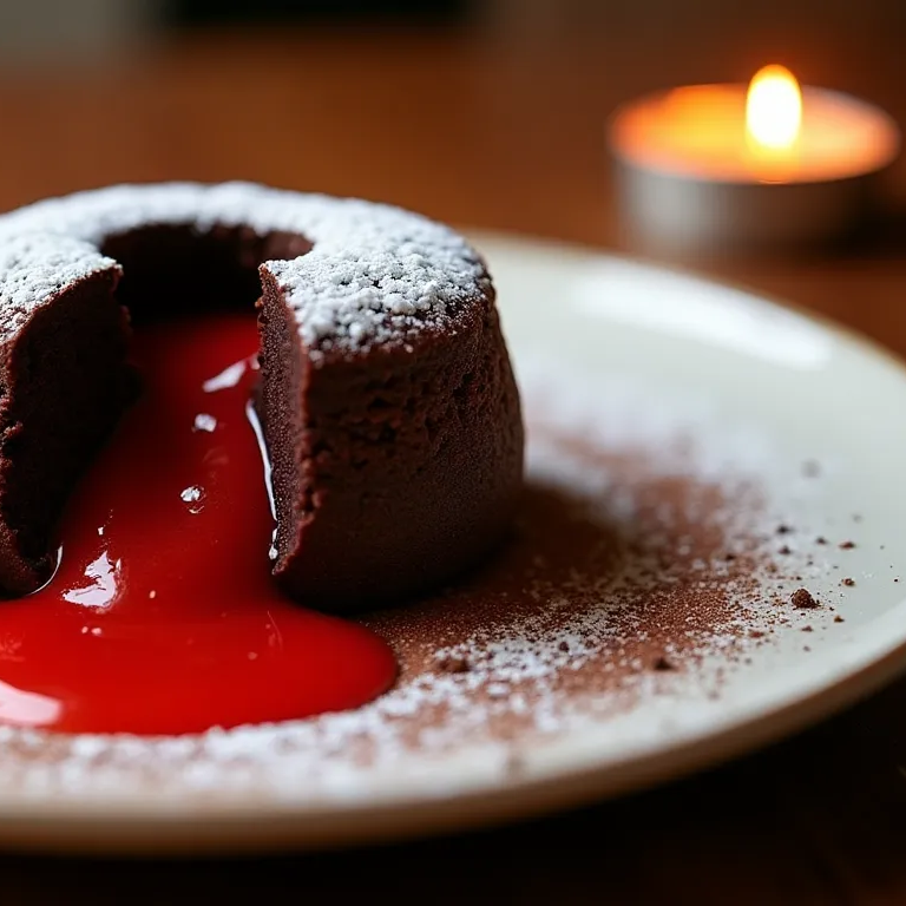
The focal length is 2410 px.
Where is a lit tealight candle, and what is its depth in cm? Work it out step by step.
Position in the image: (747, 164)
Opposite edges: (619, 174), (895, 151)
Size in the image = sqrt((895 - 619)^2 + (174 - 151)^2) = 277 px
True size ≈ 4.3 cm
Depth = focal length * true size / size in the image = 2410 * 4.3 / 277 = 37.4 cm
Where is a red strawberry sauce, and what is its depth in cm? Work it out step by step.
Position in the image: (163, 576)
Opposite edges: (83, 729), (254, 320)
Size in the image = sqrt((254 - 83)^2 + (729 - 320)^2) = 443 px
True size ≈ 4.5 cm
Depth = focal length * true size / size in the image = 2410 * 4.5 / 443 = 24.5 cm
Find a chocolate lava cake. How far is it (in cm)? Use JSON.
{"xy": [322, 392], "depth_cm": 24.2}
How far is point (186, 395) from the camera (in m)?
0.266
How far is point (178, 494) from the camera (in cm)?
25.7
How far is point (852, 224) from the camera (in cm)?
36.7
